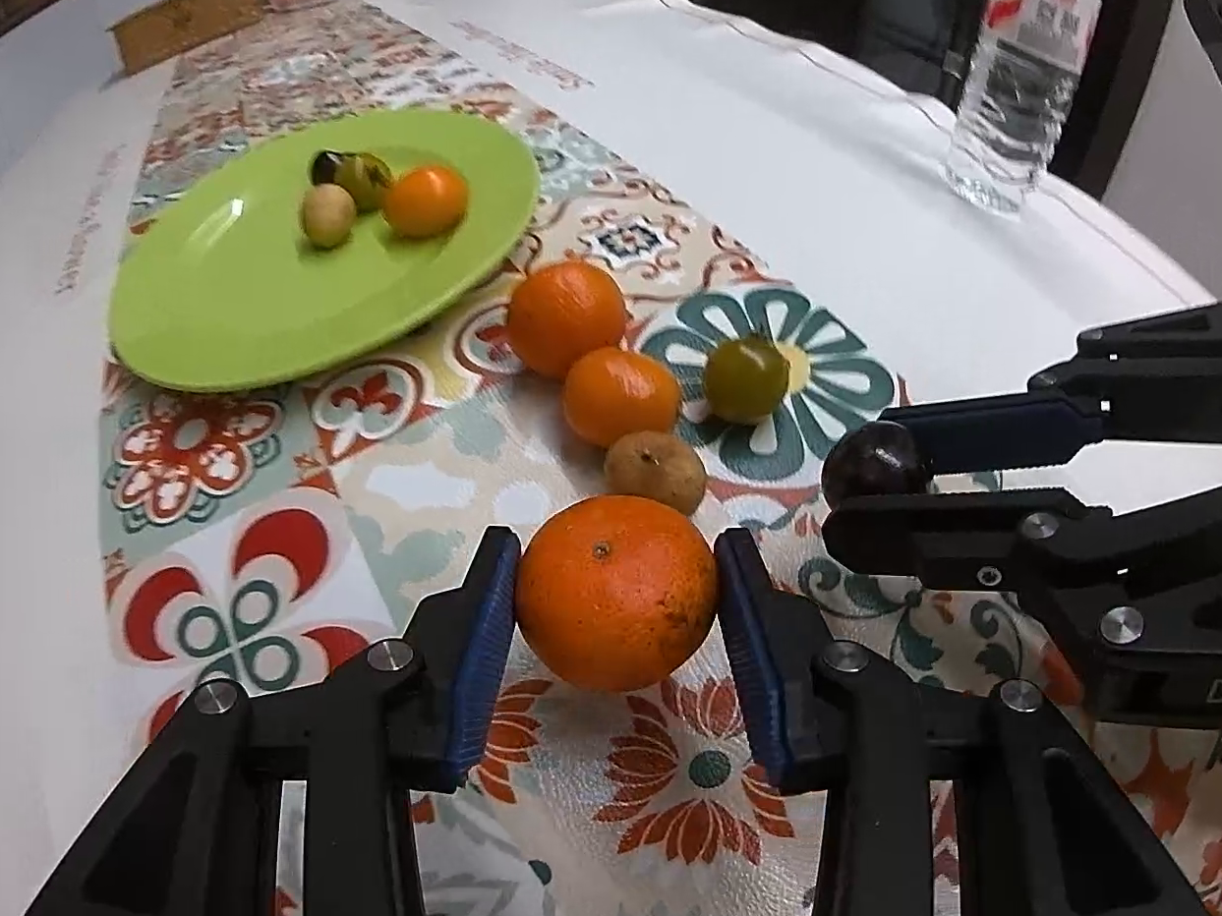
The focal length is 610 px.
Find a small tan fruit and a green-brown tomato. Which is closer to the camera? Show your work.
Small tan fruit: pixel (656, 472), depth ≈ 15.6 cm
Green-brown tomato: pixel (747, 378), depth ≈ 18.3 cm
Depths: 15.6 < 18.3
Closer to the camera: small tan fruit
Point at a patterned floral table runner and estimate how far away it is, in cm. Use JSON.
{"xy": [231, 607], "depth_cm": 14.7}
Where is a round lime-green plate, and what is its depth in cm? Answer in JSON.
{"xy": [231, 303], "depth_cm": 23.0}
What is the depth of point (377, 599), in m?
0.154
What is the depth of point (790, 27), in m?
2.117
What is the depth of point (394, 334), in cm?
19.5
